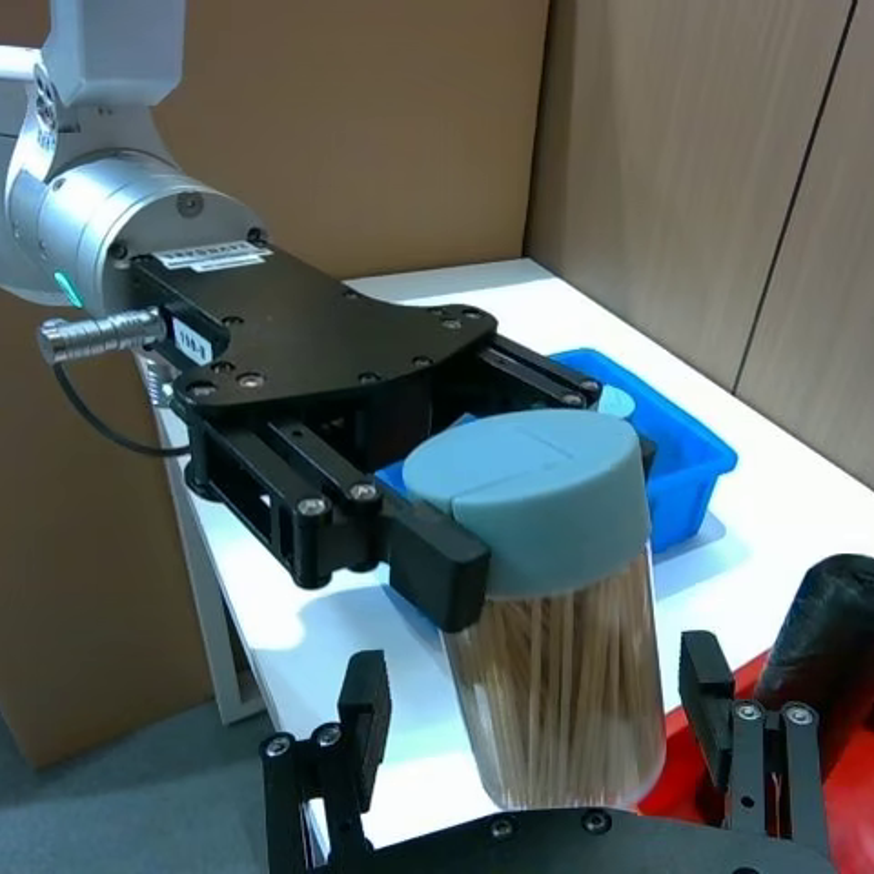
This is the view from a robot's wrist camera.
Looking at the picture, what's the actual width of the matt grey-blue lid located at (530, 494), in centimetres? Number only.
3.9
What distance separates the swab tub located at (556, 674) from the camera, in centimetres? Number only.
14.1
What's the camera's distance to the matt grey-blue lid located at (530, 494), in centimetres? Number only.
12.8
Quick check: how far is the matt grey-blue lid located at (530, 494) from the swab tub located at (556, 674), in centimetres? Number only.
3.9
